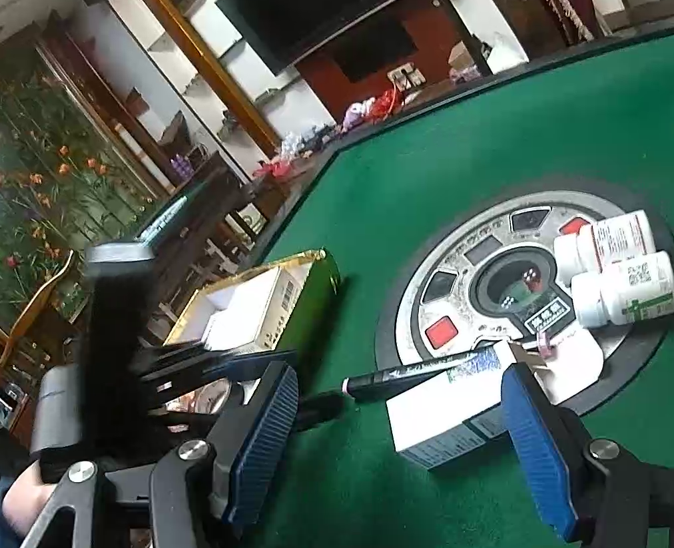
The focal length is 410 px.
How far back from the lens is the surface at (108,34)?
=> 103.2in
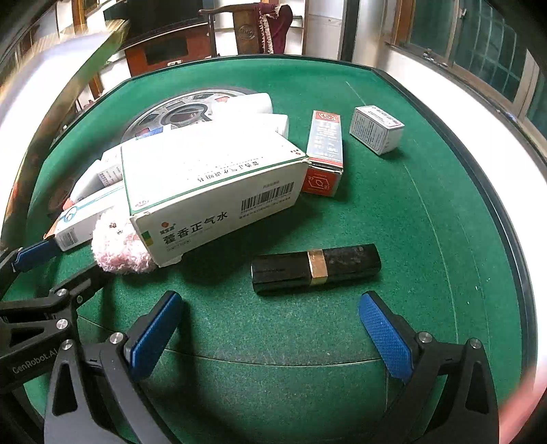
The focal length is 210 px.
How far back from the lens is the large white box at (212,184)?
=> 3.7in
